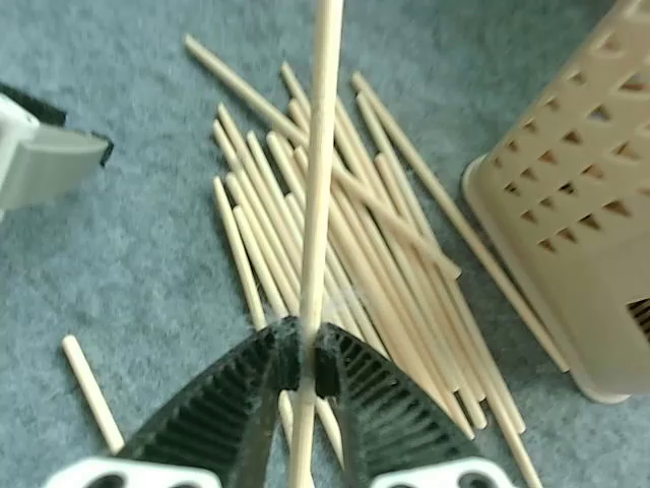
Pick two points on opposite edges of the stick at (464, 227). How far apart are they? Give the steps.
Actual size ≈ 19.5 cm
Edge pixels: (354, 75), (567, 370)
Apparent size = sqrt((567 - 354)^2 + (370 - 75)^2) = 364 px
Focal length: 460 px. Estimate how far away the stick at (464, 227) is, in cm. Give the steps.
Depth = focal length * actual size / apparent size = 460 * 19.5 / 364 = 24.6 cm
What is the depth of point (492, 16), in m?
0.29
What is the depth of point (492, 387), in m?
0.22
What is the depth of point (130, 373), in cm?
20.4
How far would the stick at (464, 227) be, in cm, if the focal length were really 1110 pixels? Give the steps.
Depth = focal length * actual size / apparent size = 1110 * 19.5 / 364 = 59.5 cm
